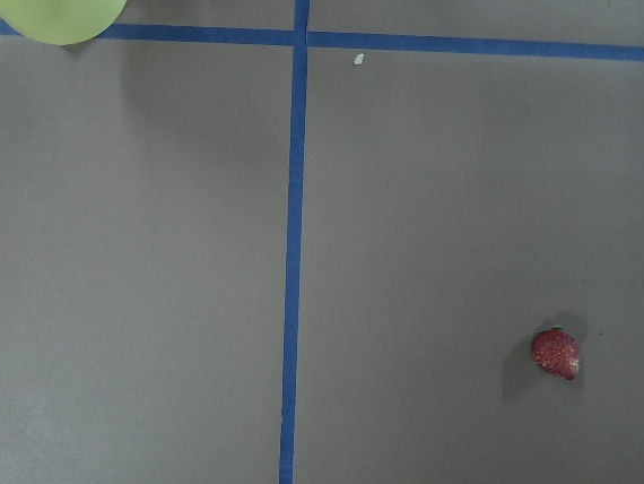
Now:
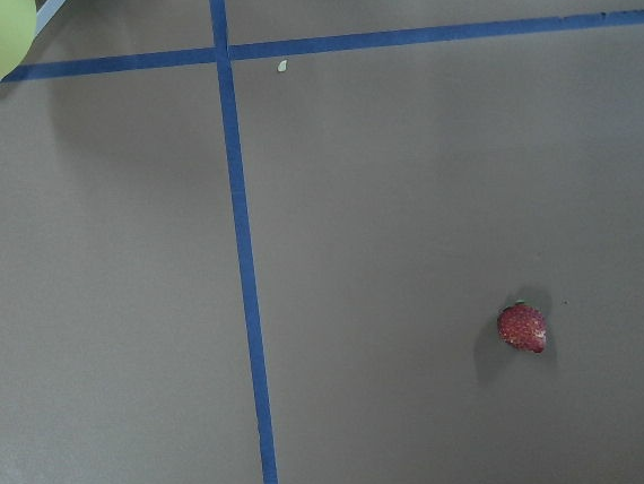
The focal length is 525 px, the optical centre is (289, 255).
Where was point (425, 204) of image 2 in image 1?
[479, 217]
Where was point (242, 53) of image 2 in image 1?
[320, 41]
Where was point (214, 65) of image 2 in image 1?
[290, 48]
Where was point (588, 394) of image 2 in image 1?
[606, 425]
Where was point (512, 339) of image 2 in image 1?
[544, 363]
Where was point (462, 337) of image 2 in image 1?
[493, 353]
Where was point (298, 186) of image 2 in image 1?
[356, 181]
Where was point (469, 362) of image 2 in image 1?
[496, 378]
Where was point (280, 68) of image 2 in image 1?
[356, 61]
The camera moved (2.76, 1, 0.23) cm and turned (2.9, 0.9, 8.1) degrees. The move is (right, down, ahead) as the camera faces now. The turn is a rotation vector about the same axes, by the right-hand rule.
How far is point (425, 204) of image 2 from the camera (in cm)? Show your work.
Same point in image 1: (479, 217)
Lens distortion: small
Without the rotation = (479, 217) rotated by (-2.9, -0.9, -8.1) degrees = (464, 218)
Parallax in x = 464 - 425 = 39 px
Pixels from centre = 464 - 289 = 175 px
Depth = (focal length * move right - pixels from centre * move ahead) / parallax = (525 * 2.76 - 175 * 0.23) / 39 = (1449 - 40.25) / 39 = 1408.75 / 39 = 36.1 cm
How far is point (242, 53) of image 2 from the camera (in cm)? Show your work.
Same point in image 1: (320, 41)
Lens distortion: small
Without the rotation = (320, 41) rotated by (-2.9, -0.9, -8.1) degrees = (283, 70)
Parallax in x = 283 - 242 = 41 px
Pixels from centre = 283 - 289 = -6 px
Depth = (focal length * move right - pixels from centre * move ahead) / parallax = (525 * 2.76 - (-6) * 0.23) / 41 = (1449 - (-1.38)) / 41 = 1450.38 / 41 = 35.4 cm
